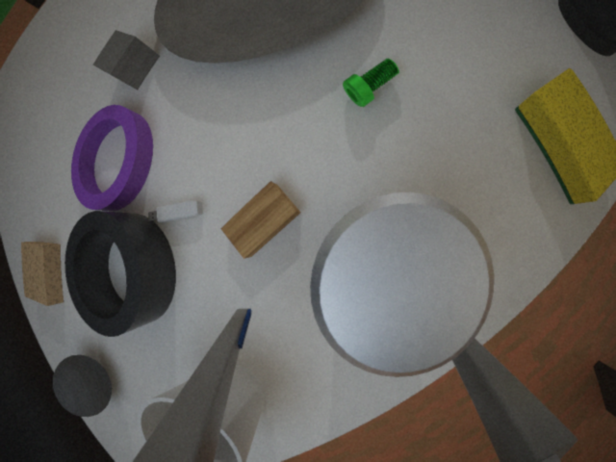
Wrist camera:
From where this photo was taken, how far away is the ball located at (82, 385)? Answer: 20.8 cm.
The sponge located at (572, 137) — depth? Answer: 14.9 cm.
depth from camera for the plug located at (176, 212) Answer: 22.8 cm.
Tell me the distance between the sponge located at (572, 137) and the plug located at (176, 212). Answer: 31.8 cm.
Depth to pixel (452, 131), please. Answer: 20.0 cm.
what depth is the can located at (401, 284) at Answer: 9.1 cm.
